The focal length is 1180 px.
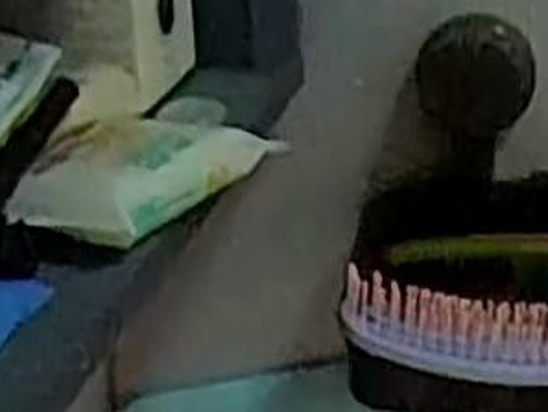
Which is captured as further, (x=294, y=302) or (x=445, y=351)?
(x=294, y=302)

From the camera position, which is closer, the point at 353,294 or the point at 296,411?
the point at 353,294

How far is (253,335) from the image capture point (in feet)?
2.037

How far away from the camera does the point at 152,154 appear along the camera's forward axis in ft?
1.276

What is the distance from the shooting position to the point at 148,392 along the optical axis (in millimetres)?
650

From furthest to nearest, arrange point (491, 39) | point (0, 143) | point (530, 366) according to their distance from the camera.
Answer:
point (491, 39) → point (530, 366) → point (0, 143)

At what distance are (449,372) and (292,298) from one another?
15.6cm

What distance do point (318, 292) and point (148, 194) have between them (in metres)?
0.235

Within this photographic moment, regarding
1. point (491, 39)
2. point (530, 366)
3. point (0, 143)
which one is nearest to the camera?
point (0, 143)

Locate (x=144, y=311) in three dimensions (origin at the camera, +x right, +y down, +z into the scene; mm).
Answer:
(-68, 55, 622)

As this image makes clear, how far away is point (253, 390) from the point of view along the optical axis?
0.642 m

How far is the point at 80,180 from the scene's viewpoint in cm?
38.2

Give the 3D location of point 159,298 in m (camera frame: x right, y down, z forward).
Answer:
(-0.060, 0.048, 0.615)

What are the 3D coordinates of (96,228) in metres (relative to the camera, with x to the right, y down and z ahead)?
(-0.054, 0.007, 0.362)

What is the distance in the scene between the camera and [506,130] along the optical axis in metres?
0.554

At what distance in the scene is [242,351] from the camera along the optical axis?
62.8 centimetres

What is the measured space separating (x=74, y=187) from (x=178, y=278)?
0.230 m

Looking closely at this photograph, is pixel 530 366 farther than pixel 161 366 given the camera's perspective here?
No

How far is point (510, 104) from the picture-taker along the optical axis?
0.545 metres

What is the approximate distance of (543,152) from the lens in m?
0.567

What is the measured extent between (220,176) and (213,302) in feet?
0.702

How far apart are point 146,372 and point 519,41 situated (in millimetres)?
272

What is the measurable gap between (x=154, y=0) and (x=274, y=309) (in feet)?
0.642
